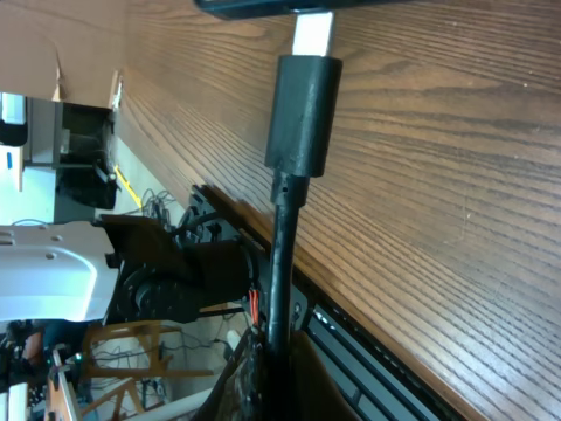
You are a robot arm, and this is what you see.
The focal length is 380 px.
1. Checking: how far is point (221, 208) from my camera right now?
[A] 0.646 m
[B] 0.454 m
B
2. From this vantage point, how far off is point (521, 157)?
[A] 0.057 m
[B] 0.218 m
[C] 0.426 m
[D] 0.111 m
B
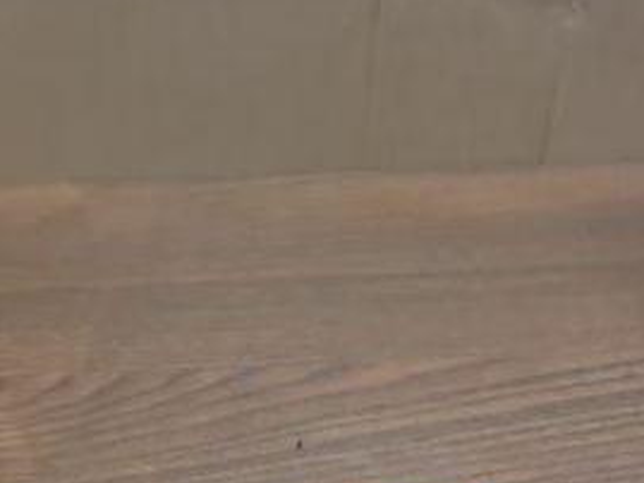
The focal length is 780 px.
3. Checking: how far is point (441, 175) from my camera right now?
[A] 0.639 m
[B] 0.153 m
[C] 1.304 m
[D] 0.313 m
A
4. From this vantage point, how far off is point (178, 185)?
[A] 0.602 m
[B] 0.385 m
A
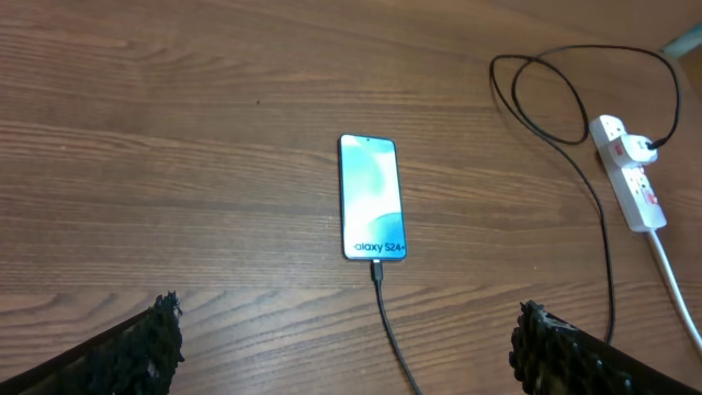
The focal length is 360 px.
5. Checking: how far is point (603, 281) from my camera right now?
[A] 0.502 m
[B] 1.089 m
A
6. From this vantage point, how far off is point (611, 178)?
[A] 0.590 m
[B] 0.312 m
A
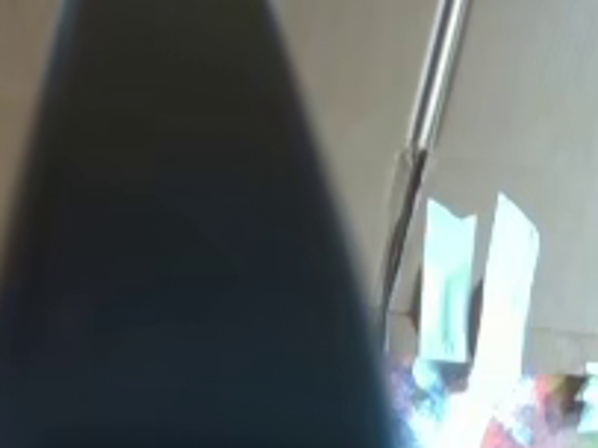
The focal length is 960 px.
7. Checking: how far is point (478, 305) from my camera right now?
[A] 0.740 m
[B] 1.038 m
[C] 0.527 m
B
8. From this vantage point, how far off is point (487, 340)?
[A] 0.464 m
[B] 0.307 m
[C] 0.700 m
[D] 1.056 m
D
